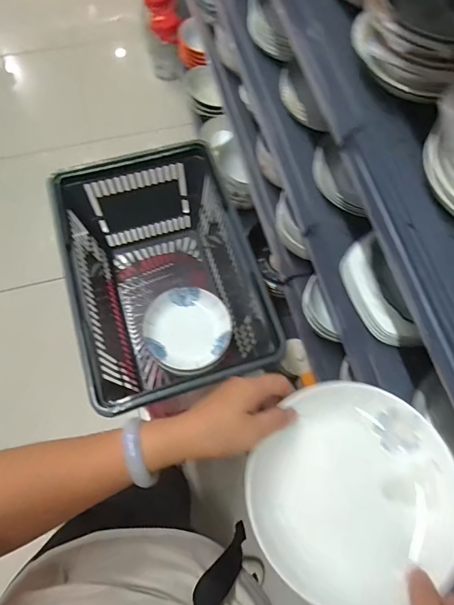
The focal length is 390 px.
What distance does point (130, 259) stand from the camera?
944mm

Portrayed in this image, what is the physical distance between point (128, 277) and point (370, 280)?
54.5 cm

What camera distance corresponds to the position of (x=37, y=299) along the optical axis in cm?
148.3

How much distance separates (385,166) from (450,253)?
0.134 m

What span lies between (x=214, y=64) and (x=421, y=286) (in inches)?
39.16

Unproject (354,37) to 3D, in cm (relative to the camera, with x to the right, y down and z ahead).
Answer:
(16.9, -35.1, 52.3)

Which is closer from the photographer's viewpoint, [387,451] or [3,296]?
[387,451]

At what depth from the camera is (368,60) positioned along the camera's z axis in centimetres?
51.6

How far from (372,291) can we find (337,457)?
341 millimetres

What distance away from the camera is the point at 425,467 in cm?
35.9

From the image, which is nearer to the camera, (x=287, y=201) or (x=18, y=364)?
(x=287, y=201)

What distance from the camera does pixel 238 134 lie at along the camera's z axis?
108.0 cm

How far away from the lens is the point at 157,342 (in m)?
0.780

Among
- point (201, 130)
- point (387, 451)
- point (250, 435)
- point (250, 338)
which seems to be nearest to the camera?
point (250, 435)

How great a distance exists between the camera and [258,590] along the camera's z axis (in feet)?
1.315

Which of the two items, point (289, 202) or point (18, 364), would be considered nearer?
point (289, 202)

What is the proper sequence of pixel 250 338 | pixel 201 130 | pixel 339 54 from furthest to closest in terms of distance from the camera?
pixel 201 130
pixel 250 338
pixel 339 54

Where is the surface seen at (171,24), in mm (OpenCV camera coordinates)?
(-218, -1092, 1551)

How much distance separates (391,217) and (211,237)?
456mm

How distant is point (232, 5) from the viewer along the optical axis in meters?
0.909

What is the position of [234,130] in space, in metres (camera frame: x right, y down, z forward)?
(0.020, -0.487, 1.118)

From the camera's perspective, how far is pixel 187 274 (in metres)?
0.943

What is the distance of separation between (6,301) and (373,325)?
1288 mm
